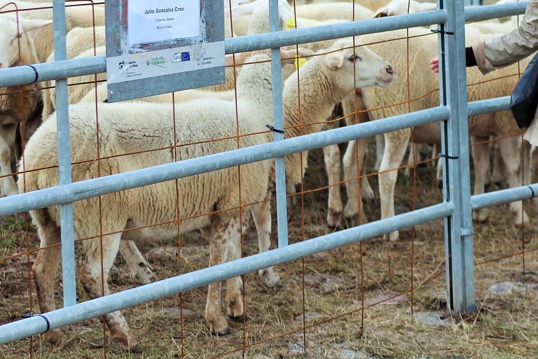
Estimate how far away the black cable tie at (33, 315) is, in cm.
531.6
